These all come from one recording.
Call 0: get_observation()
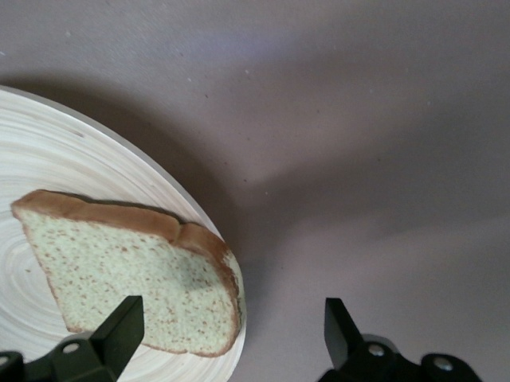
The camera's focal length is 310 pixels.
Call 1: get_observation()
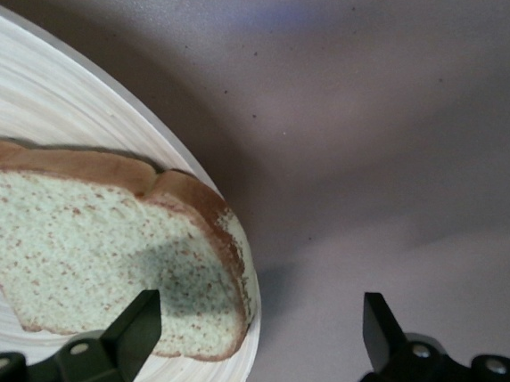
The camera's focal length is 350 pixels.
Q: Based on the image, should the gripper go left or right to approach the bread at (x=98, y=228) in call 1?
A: left
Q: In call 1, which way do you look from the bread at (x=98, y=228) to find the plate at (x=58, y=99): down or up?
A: up
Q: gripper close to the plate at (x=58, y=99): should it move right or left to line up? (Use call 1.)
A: left
